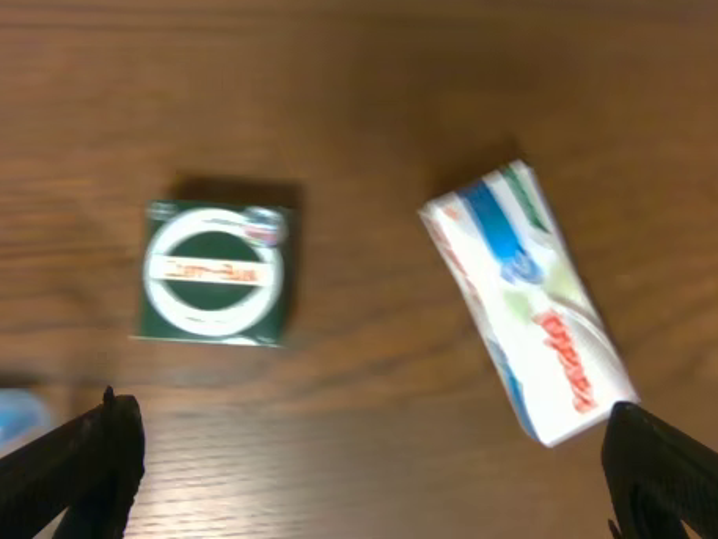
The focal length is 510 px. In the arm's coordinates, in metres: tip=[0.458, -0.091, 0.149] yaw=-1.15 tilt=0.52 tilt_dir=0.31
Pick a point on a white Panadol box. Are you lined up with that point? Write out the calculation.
White Panadol box: pixel (490, 222)
Where the gripper would land: (352, 353)
Offset right in the image ~ 0.061 m
Offset up in the image ~ 0.061 m
Image right, in the arm's axes = (cos(yaw), sin(yaw)) = (cos(-1.15), sin(-1.15)) = (0.408, -0.913)
Image up, in the arm's axes = (-sin(yaw), cos(yaw)) = (0.913, 0.408)
Move = offset right * image right + offset up * image up = 0.061 * (0.408, -0.913) + 0.061 * (0.913, 0.408) = (0.081, -0.031) m
New position = tip + move = (0.458, -0.091) + (0.081, -0.031) = (0.539, -0.122) m
Length of the move = sqrt(0.081**2 + (-0.031)**2) = 0.087 m
Lined up (within 0.02 m)? 0.087 >= 0.02, so no
